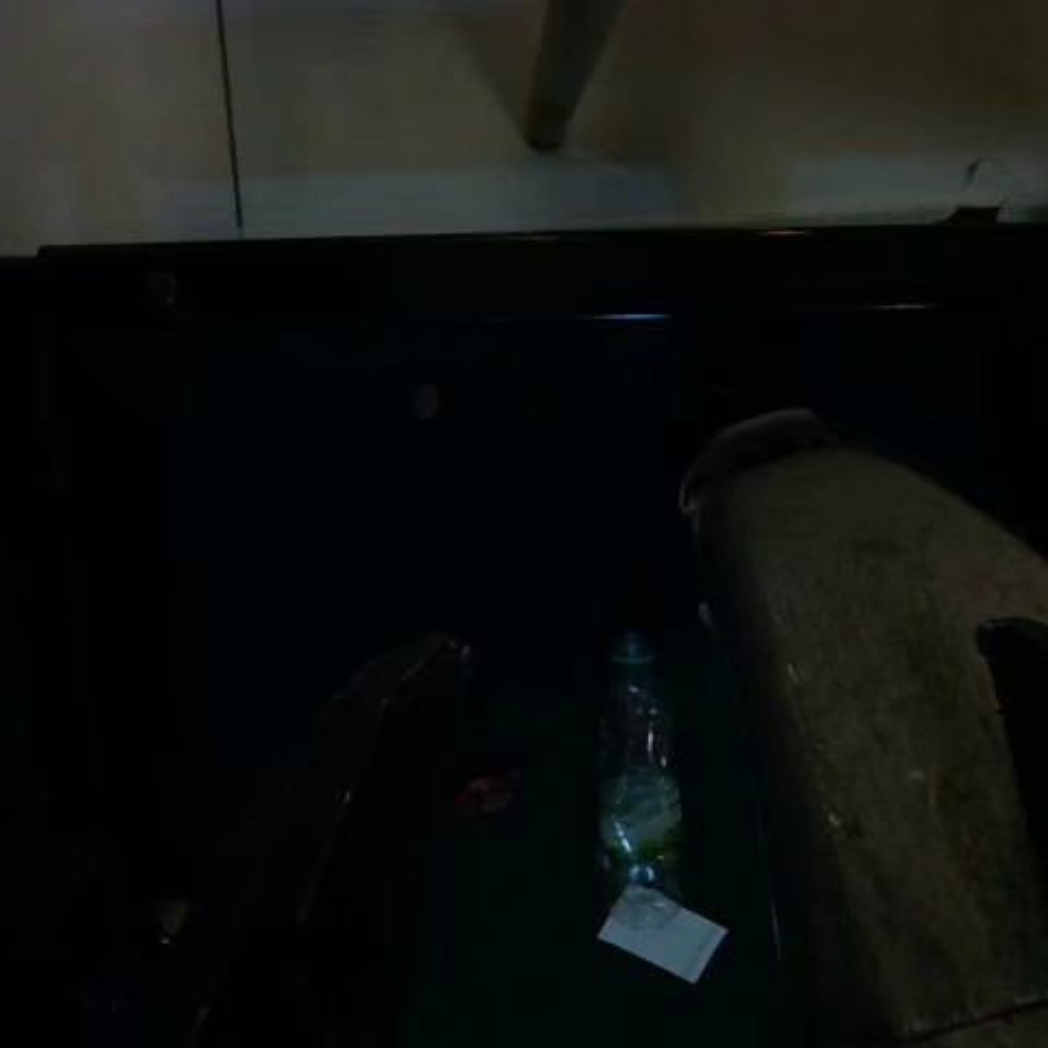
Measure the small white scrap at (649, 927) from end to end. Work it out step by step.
Real size ≈ 6.8 cm
Opposite edges: (613, 909), (711, 957)
Size in the image = √((711 - 613)² + (957 - 909)²) = 109 px
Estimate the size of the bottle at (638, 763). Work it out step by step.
Real size ≈ 15.5 cm
Opposite edges: (635, 634), (642, 887)
Size in the image = √((642 - 635)² + (887 - 634)²) = 253 px
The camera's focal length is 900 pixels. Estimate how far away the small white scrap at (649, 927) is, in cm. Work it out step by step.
Depth = focal length · real size / size in the image = 900 · 6.8 / 109 = 56.1 cm
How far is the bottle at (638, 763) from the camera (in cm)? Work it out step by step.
Depth = focal length · real size / size in the image = 900 · 15.5 / 253 = 55.1 cm
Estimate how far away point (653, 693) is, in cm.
51.6
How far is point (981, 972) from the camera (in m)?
0.09
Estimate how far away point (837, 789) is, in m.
0.11
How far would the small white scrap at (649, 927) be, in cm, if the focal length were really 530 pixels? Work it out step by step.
Depth = focal length · real size / size in the image = 530 · 6.8 / 109 = 33.1 cm
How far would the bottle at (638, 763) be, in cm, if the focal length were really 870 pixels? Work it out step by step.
Depth = focal length · real size / size in the image = 870 · 15.5 / 253 = 53.3 cm
